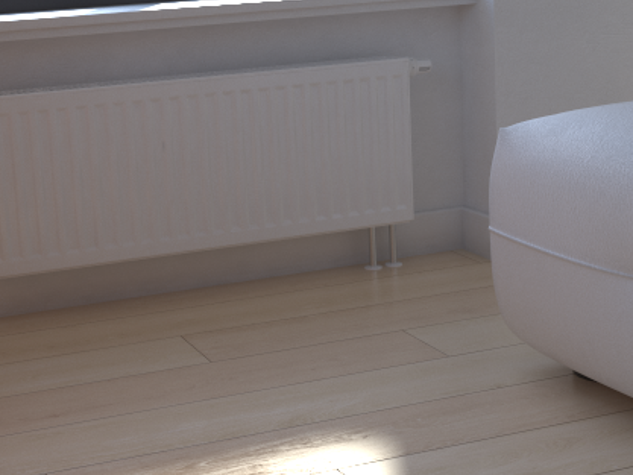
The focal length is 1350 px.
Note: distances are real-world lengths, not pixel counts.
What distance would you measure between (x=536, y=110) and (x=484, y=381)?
93 centimetres

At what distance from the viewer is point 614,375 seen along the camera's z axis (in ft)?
6.61

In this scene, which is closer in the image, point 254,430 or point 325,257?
point 254,430

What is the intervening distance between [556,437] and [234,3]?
1.17 meters

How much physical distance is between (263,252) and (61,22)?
0.68 metres

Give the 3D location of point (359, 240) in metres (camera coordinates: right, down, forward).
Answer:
(0.09, 0.01, 3.01)

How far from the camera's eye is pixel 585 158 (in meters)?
2.01

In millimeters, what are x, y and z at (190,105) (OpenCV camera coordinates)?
(-254, -266, 2696)

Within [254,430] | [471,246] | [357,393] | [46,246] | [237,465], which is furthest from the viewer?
[471,246]

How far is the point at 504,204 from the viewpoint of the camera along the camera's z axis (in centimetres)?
220

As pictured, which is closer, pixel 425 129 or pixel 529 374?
pixel 529 374

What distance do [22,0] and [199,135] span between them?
1.63 ft

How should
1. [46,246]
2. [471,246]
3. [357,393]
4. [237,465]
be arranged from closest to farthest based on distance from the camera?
[237,465] < [357,393] < [46,246] < [471,246]

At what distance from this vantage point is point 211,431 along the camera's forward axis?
2.05 m

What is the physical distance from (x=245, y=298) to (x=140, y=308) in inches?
8.6

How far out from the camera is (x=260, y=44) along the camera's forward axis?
2843 mm

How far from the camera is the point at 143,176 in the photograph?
2686 mm

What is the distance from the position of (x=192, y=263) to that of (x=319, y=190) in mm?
312

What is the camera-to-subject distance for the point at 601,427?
2013mm

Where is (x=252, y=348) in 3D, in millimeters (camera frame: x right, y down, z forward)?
(-117, 201, 2450)

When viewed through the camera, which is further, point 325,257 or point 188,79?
point 325,257

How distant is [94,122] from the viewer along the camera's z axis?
2620 millimetres

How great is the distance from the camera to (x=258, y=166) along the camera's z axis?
109 inches
